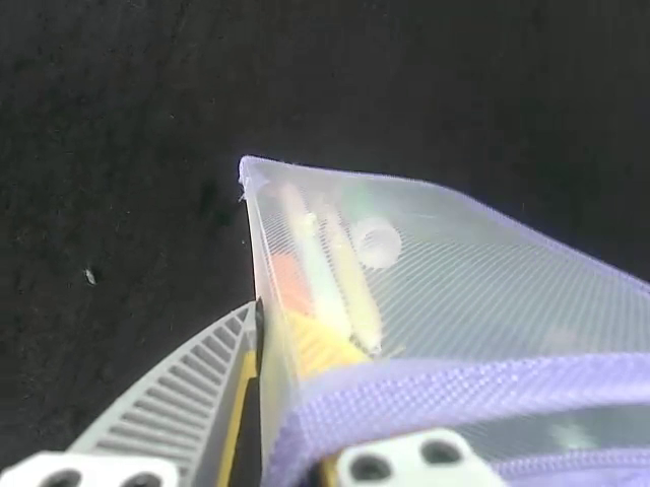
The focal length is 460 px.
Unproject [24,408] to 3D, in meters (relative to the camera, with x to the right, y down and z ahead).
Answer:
(-0.157, 0.093, 0.250)

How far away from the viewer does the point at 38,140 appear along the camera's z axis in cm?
23.4

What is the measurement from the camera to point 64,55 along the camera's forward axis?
230mm

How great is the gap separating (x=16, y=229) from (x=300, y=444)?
0.718 feet

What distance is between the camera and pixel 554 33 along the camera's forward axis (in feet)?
0.846

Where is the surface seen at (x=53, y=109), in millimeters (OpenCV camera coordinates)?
(-131, -64, 232)

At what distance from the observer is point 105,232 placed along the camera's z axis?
0.800ft

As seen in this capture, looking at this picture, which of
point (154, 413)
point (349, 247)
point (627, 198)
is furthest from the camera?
point (627, 198)

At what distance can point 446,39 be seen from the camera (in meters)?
0.251

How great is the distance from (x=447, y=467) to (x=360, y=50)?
0.725 feet

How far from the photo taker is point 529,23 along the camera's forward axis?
256mm

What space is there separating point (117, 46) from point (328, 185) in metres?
0.127

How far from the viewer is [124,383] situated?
25.6 cm

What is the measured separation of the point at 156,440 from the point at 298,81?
0.203 meters

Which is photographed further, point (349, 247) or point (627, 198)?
point (627, 198)

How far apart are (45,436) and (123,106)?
185mm

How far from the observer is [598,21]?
0.853 feet

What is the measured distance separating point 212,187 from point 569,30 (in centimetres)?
21.6

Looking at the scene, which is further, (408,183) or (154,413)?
(408,183)

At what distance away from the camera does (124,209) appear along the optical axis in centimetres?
24.3

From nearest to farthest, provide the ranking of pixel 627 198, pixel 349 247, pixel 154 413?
1. pixel 154 413
2. pixel 349 247
3. pixel 627 198

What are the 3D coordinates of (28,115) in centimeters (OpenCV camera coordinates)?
(-14.2, -6.1, 23.1)

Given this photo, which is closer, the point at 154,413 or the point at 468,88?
the point at 154,413
